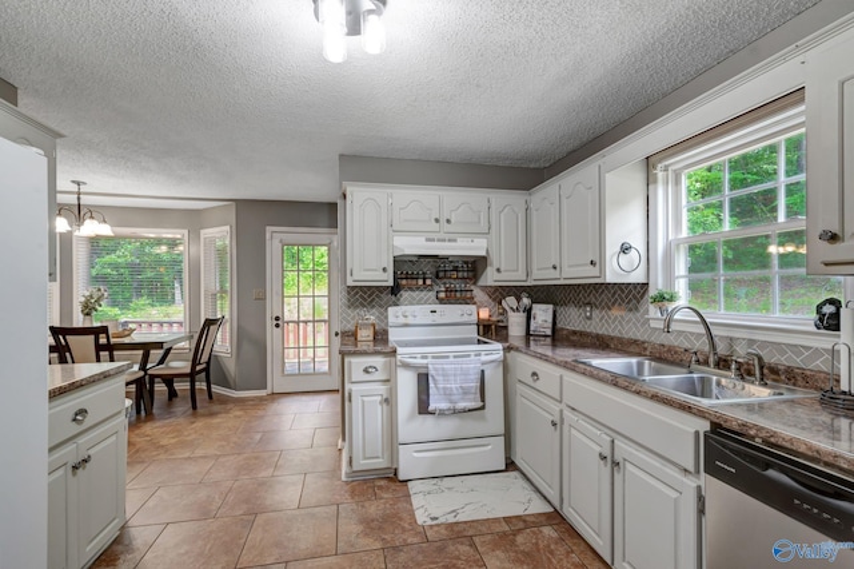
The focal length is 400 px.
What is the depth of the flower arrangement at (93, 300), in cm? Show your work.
Opposite edges: (104, 289), (81, 314)
True size: about 37.0 cm
Size in the image = sqrt((104 - 81)^2 + (314 - 289)^2) = 34 px
Distance = focal length * true size / size in the image = 400 * 37.0 / 34 = 435.3 cm
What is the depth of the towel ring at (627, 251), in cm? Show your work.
Opposite edges: (628, 241), (628, 273)
True size: about 19.5 cm
Size in the image = 273 - 241 = 32 px
Distance = focal length * true size / size in the image = 400 * 19.5 / 32 = 243.8 cm
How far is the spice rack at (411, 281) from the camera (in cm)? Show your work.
Opposite edges: (395, 279), (432, 279)
True size: about 31.6 cm
Size in the image = 432 - 395 = 37 px
Distance = focal length * true size / size in the image = 400 * 31.6 / 37 = 341.6 cm
